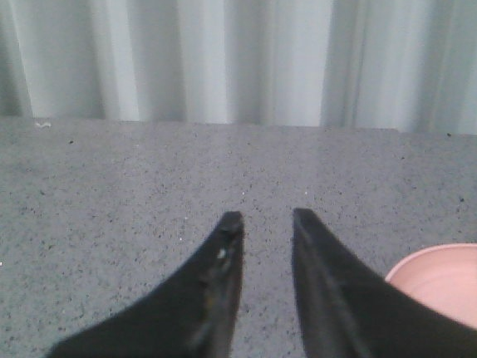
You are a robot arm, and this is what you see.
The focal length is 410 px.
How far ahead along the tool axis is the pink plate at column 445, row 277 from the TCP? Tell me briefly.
It's 184 mm.
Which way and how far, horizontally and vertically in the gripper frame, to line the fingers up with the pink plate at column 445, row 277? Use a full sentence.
It's 152 mm right and 154 mm down in the gripper's frame.
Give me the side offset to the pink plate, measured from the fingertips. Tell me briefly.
Probably 152 mm right.
